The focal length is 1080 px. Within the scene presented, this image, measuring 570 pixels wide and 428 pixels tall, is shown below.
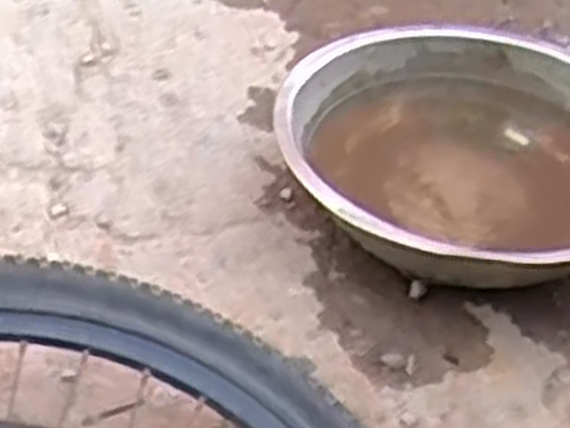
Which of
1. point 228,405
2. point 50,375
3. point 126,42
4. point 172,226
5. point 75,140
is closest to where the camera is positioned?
point 228,405

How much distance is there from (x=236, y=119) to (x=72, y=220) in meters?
0.236

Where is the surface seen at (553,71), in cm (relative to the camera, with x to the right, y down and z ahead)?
(28.6, -15.3, 115.4)

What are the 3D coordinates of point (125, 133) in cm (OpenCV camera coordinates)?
(-17.6, -8.9, 117.7)

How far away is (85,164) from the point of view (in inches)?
44.92

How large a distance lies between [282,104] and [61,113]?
287 mm

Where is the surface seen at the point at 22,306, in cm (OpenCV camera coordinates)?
(-18.8, 6.7, 76.7)

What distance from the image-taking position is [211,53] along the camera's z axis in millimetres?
1286

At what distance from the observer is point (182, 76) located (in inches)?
48.54

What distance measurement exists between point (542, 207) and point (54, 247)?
0.498 meters

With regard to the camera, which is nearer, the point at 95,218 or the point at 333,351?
the point at 333,351

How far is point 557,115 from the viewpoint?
113.7 centimetres

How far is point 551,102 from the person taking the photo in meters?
1.145

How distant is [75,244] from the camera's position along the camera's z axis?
104.9 centimetres

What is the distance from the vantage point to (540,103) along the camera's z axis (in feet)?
3.771

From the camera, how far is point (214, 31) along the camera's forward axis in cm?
132.7

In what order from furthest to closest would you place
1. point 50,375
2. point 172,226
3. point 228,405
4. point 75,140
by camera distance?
1. point 75,140
2. point 172,226
3. point 50,375
4. point 228,405

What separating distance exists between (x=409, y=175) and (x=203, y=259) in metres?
0.229

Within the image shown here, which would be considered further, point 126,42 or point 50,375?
point 126,42

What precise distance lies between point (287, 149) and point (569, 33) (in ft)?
1.663

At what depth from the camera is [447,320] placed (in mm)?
997

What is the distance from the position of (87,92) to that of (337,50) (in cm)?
31.2

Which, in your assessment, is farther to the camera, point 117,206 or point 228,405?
point 117,206
